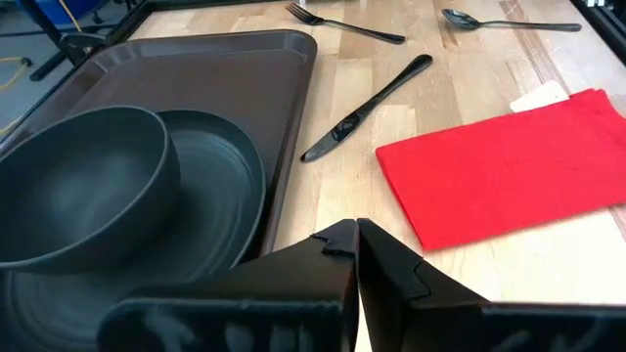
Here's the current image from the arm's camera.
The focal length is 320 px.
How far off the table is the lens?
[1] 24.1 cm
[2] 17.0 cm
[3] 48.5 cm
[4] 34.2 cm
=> 1
